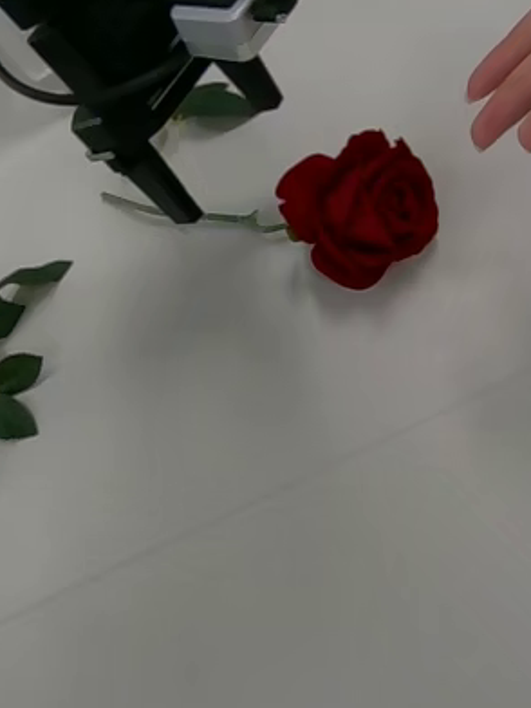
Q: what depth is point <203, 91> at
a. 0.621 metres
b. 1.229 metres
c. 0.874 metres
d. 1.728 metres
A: a
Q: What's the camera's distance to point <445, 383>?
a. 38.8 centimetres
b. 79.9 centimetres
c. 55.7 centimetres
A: a
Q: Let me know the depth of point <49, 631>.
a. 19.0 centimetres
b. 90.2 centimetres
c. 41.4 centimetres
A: c
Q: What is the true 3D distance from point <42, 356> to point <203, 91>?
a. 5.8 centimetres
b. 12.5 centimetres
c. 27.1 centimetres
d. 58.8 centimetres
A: c
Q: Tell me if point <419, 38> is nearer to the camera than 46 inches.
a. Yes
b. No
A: a
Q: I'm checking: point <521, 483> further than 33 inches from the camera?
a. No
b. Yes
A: a
